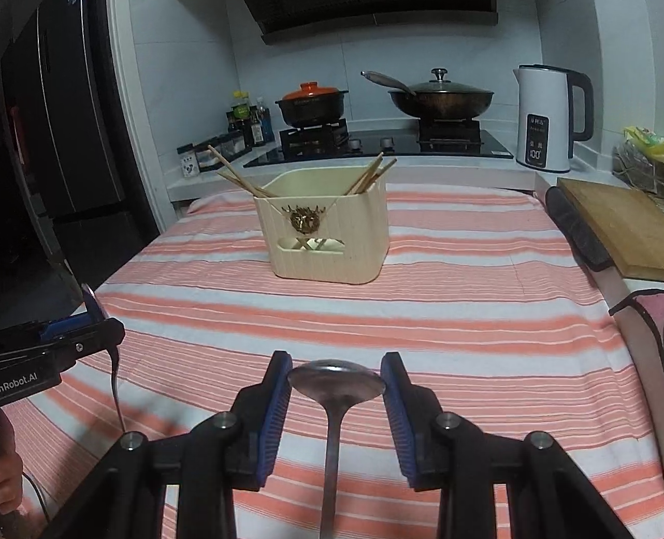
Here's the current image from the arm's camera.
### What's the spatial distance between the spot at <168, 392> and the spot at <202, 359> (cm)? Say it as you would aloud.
six centimetres

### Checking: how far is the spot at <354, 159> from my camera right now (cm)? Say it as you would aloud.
seventy-eight centimetres

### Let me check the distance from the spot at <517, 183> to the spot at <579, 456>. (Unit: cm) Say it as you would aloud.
sixty centimetres

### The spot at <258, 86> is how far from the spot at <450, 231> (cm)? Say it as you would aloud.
one hundred fourteen centimetres

